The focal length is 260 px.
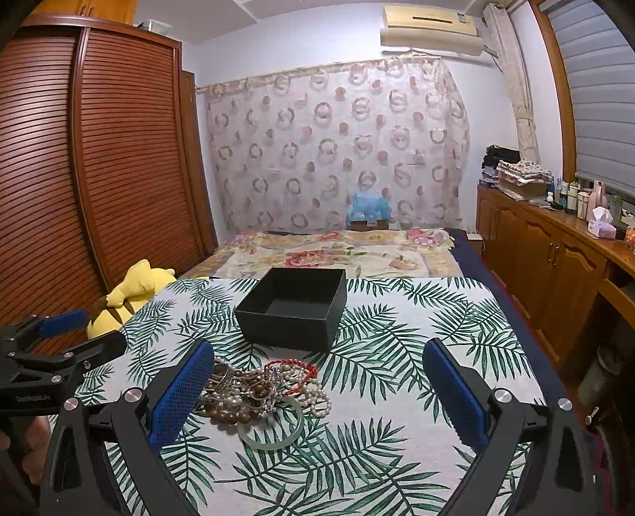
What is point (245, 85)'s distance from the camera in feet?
6.278

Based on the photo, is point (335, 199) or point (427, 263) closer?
point (427, 263)

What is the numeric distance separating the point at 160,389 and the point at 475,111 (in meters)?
2.475

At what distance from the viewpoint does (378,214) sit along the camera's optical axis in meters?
2.093

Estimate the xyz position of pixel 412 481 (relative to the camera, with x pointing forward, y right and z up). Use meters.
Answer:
(0.146, 0.082, -0.191)

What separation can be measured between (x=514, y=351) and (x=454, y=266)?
91.5 cm

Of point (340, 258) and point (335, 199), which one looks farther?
point (335, 199)

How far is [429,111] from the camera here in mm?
1735

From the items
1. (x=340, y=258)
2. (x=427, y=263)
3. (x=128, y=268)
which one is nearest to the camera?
(x=128, y=268)

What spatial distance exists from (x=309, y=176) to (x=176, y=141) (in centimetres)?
121.5

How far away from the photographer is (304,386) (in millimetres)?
262

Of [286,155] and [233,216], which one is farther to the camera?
[233,216]

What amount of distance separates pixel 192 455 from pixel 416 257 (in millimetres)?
1224

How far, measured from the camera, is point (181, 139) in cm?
124.0

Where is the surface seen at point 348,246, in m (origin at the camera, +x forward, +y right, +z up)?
(1.412, 0.172, 0.061)

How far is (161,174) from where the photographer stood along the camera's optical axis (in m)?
1.118

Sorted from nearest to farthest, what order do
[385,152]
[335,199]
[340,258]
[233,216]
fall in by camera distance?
[340,258]
[385,152]
[335,199]
[233,216]

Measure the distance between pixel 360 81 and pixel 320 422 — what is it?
2283 mm

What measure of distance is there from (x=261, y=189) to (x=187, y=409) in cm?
235.6

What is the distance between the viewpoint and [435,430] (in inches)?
7.44

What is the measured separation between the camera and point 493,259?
1.698 meters

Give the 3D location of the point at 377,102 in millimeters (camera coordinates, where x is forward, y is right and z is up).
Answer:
(1815, 490, 1300)

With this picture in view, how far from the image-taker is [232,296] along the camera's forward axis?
0.477 m
